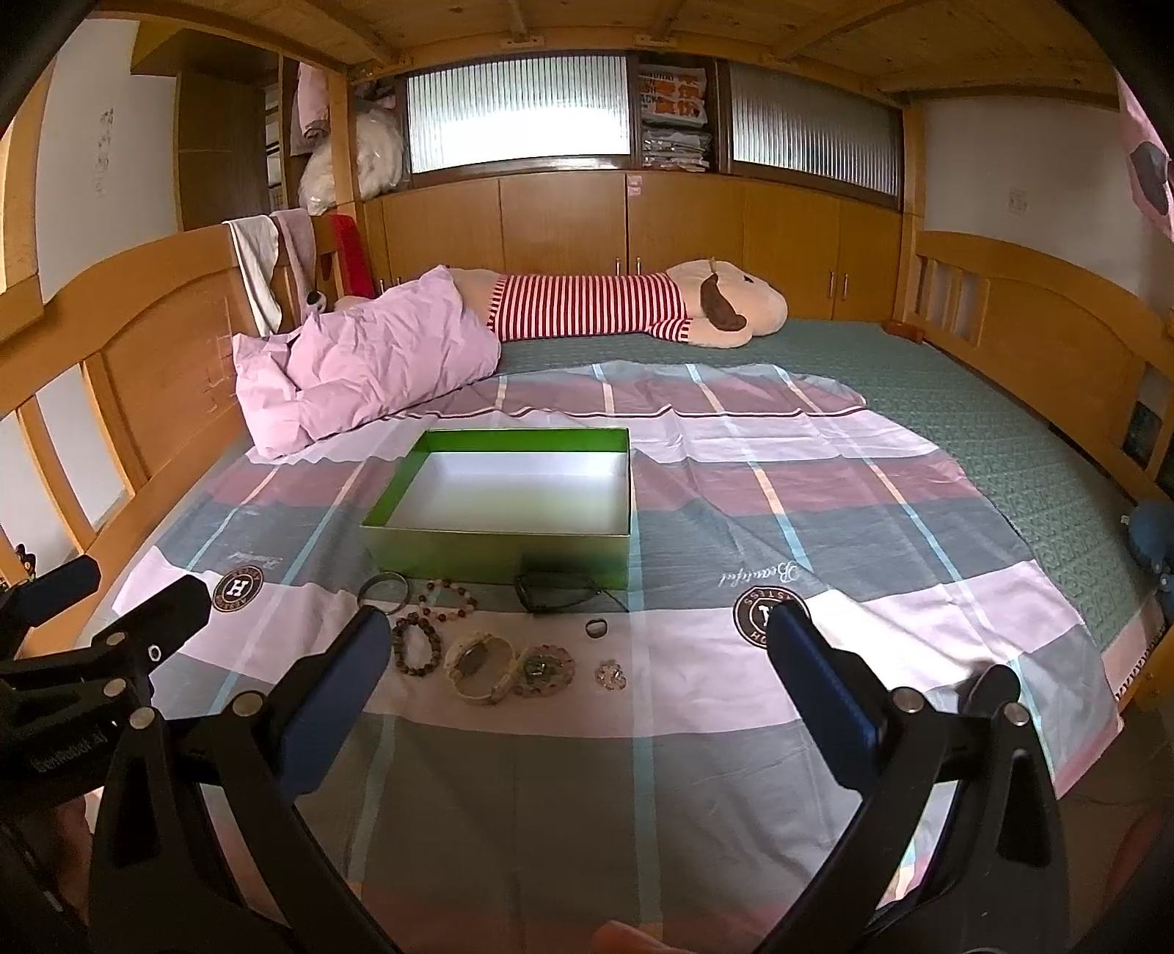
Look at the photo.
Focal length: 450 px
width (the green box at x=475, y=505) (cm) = 30.0
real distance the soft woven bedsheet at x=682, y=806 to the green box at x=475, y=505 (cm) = 42.8
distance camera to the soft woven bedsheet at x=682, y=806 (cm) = 25.7
